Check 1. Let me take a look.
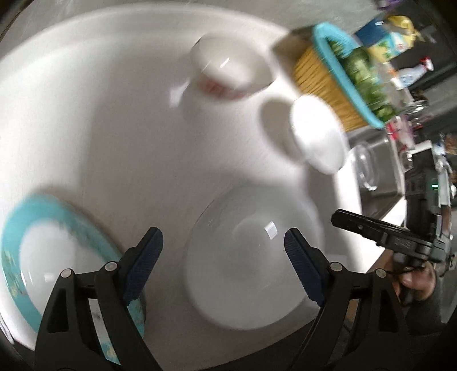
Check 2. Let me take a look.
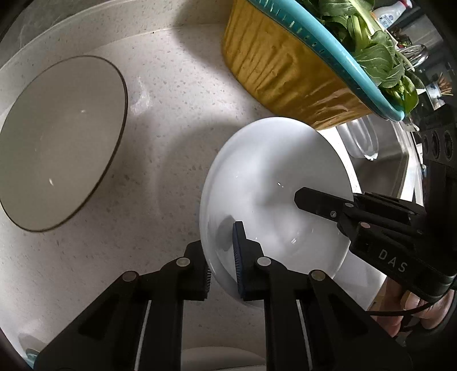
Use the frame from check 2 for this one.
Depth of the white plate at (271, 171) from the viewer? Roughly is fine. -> About 136 millimetres
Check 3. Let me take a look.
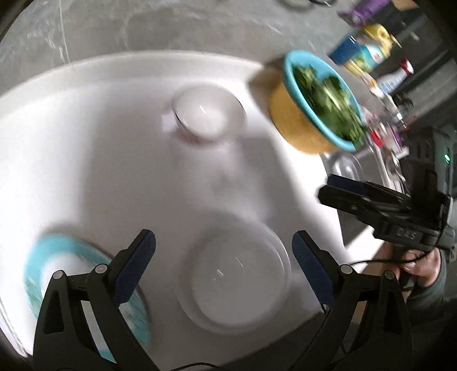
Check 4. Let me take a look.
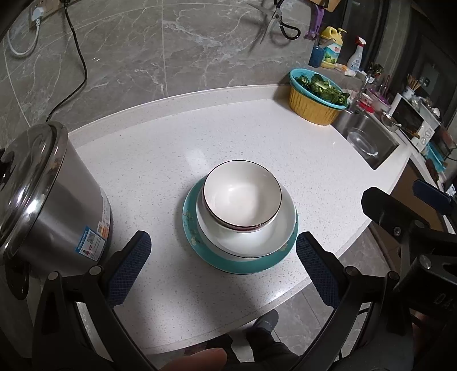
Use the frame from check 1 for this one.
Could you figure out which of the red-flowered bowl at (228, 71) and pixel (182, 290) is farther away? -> The red-flowered bowl at (228, 71)
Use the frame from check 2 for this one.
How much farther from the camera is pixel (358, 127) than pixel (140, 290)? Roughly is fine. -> About 473 millimetres
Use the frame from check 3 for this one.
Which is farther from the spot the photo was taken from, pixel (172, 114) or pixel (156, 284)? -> Pixel (172, 114)
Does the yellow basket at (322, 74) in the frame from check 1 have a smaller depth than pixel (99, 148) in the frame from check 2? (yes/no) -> No
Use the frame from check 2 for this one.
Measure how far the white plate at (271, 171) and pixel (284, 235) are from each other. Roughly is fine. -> About 53 millimetres
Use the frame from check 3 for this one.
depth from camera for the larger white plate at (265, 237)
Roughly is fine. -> About 281 millimetres
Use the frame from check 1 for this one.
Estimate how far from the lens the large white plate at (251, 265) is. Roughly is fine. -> About 203 millimetres
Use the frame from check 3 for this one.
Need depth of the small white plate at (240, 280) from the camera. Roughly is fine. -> About 249 millimetres
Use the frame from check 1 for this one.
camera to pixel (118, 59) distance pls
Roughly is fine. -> About 187 millimetres
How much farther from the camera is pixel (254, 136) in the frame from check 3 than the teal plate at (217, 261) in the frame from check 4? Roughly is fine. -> 75 millimetres
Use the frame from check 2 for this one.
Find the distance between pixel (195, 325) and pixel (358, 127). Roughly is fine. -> About 789 millimetres
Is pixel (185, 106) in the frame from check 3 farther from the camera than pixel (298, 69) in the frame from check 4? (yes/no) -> No
